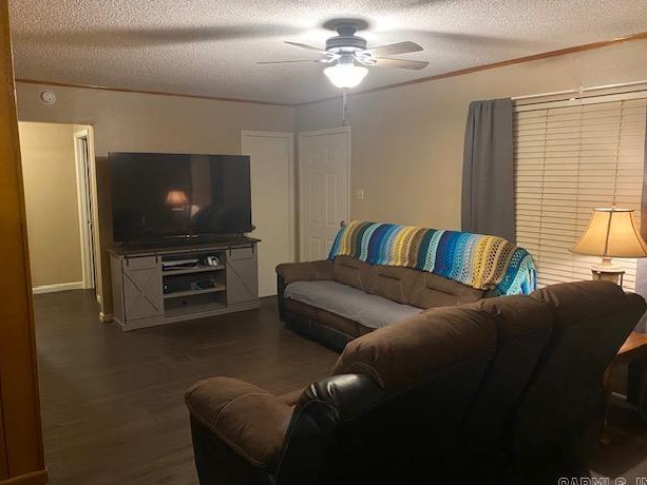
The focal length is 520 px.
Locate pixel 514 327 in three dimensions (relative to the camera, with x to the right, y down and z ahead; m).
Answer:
(0.69, 0.31, 1.86)

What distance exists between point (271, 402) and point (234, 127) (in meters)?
4.61

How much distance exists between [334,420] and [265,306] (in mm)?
4695

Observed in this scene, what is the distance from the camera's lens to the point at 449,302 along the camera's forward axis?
394 cm

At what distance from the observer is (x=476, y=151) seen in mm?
4247

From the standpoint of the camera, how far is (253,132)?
20.4 ft

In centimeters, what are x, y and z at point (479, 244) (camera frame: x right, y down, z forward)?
(118, 1, 393)

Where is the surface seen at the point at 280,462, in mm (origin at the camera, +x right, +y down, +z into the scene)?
(-134, 682, 1605)

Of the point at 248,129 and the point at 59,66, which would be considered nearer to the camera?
the point at 59,66

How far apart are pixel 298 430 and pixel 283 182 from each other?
207 inches

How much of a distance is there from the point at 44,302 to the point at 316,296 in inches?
144

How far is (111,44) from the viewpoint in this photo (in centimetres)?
351

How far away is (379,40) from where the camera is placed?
11.3 ft

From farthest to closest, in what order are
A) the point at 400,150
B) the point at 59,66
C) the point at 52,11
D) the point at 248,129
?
the point at 248,129, the point at 400,150, the point at 59,66, the point at 52,11

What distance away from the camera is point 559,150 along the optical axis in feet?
12.4

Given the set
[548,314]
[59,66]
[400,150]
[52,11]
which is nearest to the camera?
[548,314]

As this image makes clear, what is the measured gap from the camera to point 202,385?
2.14 meters

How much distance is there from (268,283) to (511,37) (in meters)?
4.19

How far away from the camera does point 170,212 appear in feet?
17.6

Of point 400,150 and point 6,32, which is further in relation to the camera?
point 400,150

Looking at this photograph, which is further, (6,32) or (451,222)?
(451,222)

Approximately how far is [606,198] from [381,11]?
6.56 feet

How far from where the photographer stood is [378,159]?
5384mm
